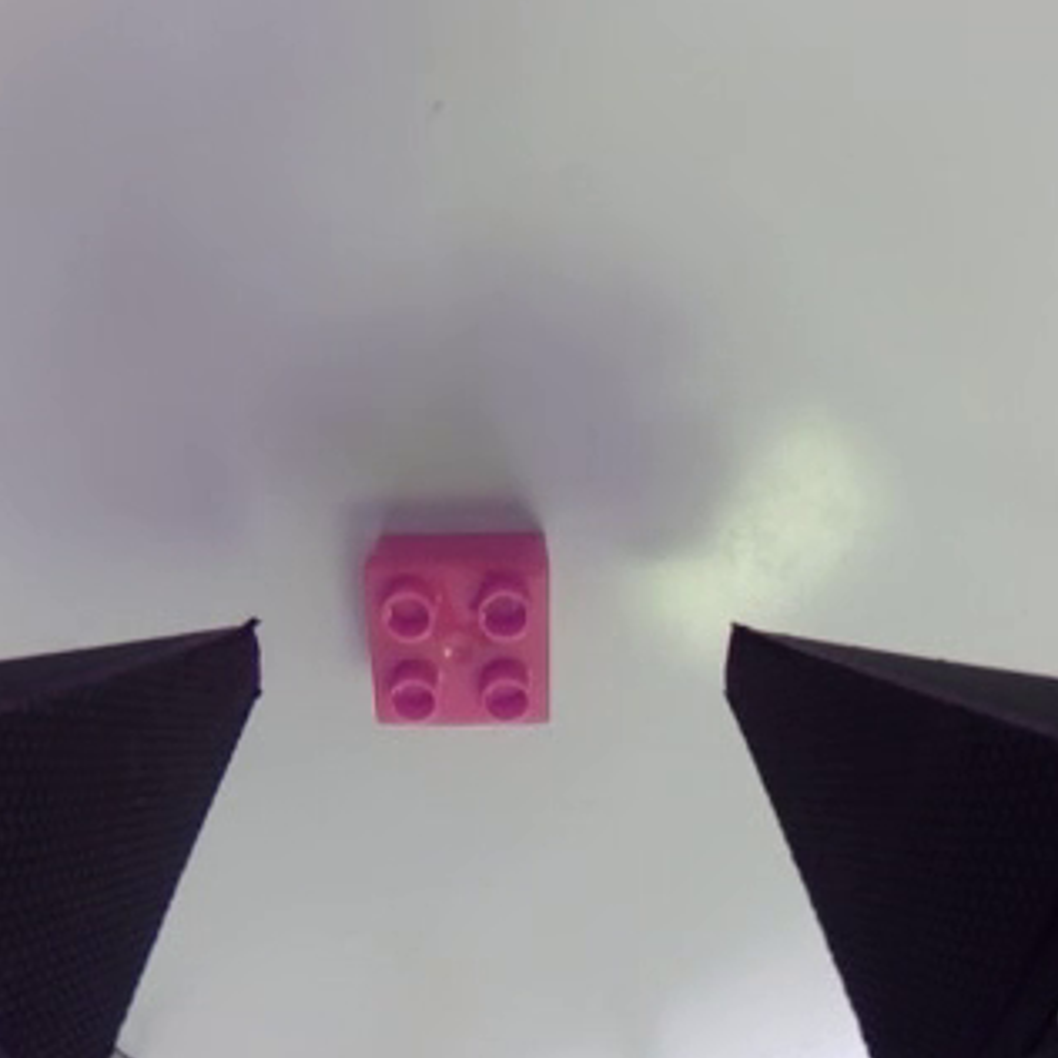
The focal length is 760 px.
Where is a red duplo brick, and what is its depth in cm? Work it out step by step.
Pixel: (460, 624)
Edges: (366, 624), (547, 624)
Size in pixels = 547 - 366 = 181 px
Actual size ≈ 3.1 cm
Depth = focal length * actual size / size in pixels = 760 * 3.1 / 181 = 13.0 cm
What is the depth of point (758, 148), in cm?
13.2
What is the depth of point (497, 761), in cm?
15.3
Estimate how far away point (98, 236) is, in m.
0.135
